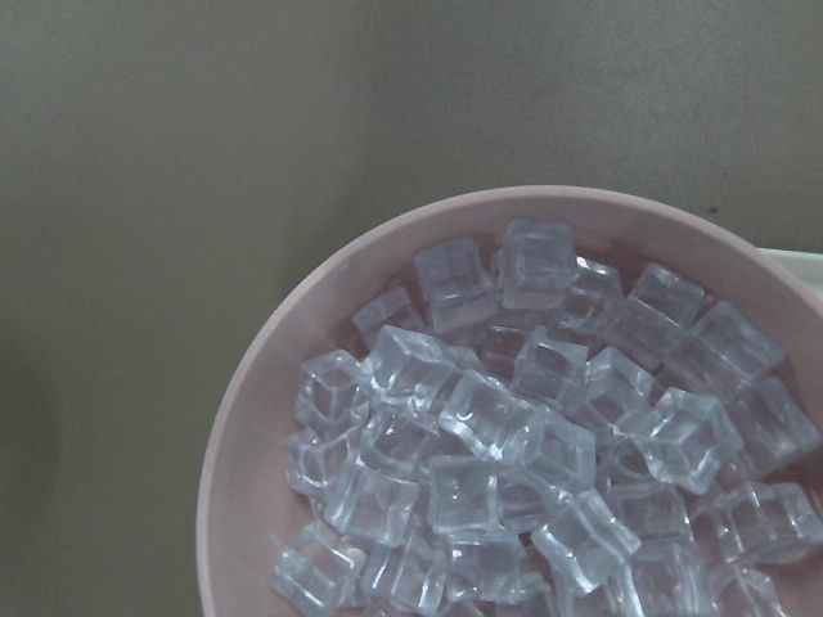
(1) Would the ice at (458, 289) go between two walls 0.99 centimetres apart? Reply YES or NO.
Solution: NO
(2) In the actual world, the ice at (458, 289) is how far from the pink bowl at (250, 513), in cm? A rough figure will do.
Solution: 10 centimetres
(3) depth from camera for the ice at (458, 289)
Use cm. A rough figure will do.
Solution: 20 centimetres
